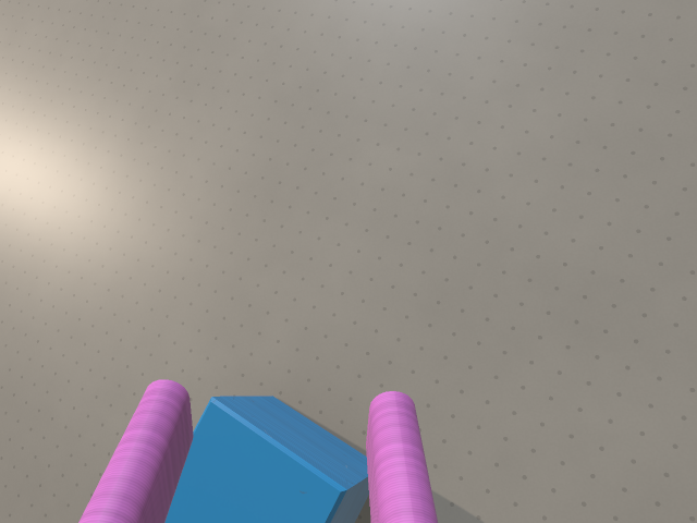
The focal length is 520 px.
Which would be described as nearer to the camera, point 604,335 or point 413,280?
point 604,335

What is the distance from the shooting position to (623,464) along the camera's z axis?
18.8 centimetres

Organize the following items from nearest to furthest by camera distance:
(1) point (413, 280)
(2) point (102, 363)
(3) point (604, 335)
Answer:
1. (3) point (604, 335)
2. (1) point (413, 280)
3. (2) point (102, 363)

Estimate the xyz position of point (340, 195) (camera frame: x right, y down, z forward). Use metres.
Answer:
(-0.004, -0.031, 0.241)

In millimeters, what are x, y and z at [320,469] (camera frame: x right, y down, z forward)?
(-9, 66, 163)

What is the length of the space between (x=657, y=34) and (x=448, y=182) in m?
0.10

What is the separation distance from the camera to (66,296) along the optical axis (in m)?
0.27

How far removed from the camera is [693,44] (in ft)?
0.71

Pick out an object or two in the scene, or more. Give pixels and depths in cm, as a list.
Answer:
- block [267, 467]: 16.4 cm

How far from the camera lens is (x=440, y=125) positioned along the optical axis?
23.6cm

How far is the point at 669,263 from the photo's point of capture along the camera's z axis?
0.20m

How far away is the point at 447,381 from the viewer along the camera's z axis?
0.21m

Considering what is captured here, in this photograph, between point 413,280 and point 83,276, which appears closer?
point 413,280

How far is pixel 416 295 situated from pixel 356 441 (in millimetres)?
65

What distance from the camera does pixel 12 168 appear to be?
305 mm

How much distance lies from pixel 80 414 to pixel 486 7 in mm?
278

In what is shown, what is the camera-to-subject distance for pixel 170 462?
0.11m

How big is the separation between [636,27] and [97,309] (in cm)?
28.2
